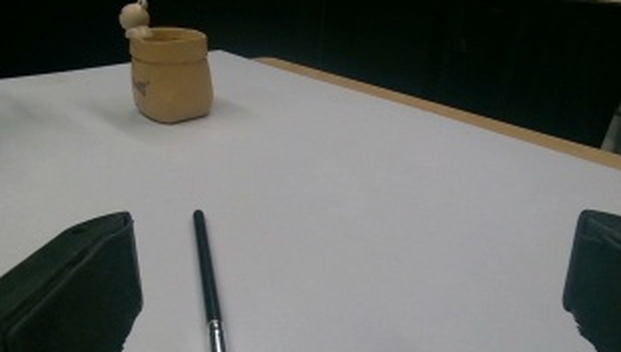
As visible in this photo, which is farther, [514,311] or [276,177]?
[276,177]

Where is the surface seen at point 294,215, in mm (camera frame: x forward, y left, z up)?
(289, 11, -26)

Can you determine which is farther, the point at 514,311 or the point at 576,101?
the point at 576,101

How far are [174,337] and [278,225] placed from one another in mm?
103

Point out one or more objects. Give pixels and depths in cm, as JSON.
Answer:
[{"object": "brush", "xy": [210, 303], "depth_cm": 20.6}]

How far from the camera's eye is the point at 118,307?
0.255ft

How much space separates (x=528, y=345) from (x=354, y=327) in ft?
0.264

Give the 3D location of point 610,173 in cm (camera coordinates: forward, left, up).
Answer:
(37.2, -25.8, 0.2)

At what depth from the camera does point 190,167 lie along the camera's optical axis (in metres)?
0.344

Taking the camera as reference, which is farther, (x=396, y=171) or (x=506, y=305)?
(x=396, y=171)

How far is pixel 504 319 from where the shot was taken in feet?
0.691

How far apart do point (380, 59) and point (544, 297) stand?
128.7cm

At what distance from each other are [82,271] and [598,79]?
71.22 inches

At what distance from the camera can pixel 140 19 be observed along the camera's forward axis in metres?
0.415

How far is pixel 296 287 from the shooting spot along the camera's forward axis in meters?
0.225

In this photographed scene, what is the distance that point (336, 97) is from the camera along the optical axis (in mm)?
529

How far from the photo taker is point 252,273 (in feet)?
0.767

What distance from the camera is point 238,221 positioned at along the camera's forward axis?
27.9 cm
